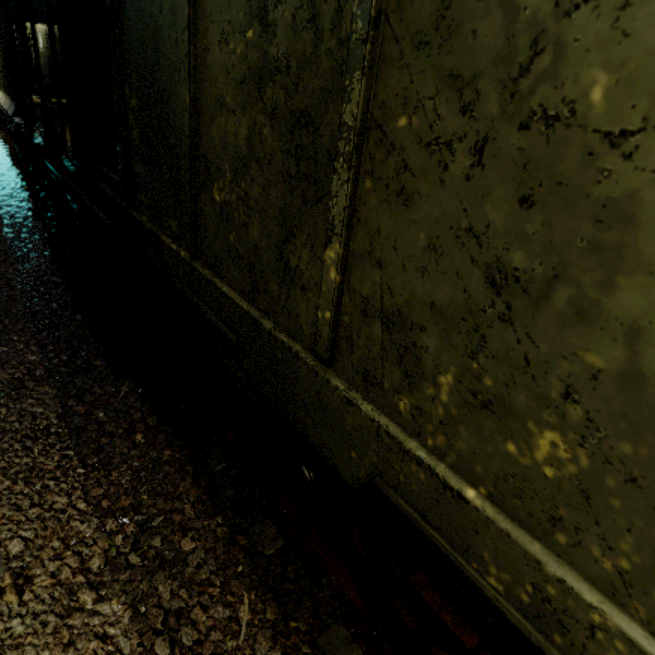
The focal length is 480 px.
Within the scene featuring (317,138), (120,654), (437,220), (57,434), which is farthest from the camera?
(57,434)

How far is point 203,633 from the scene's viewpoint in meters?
2.64

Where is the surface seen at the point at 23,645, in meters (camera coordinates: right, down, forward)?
(-1.59, 1.66, 2.40)

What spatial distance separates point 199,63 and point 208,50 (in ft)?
0.40

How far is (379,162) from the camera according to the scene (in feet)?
4.94

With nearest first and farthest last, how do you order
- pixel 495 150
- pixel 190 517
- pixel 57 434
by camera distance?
pixel 495 150 → pixel 190 517 → pixel 57 434

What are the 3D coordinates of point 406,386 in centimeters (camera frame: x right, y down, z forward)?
(25, 19, 162)

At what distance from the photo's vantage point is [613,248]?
105cm

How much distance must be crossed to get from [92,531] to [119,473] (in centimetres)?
47

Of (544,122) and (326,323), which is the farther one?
(326,323)

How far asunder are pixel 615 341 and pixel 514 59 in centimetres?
66

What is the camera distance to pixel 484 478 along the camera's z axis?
1446 mm

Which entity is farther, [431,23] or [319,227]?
[319,227]

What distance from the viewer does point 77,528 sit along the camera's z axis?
310 cm

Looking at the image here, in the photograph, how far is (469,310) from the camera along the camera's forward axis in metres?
1.36

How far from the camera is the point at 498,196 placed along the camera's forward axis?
122cm

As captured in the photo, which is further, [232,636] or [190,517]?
[190,517]

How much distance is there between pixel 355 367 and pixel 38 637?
2.31 meters

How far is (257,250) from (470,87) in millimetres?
1238

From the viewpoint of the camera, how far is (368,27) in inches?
53.8

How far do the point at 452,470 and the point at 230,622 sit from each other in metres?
1.92

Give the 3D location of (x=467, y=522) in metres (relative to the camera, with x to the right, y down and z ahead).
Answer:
(0.40, 0.57, 1.49)

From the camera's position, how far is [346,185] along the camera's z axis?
1.57 metres
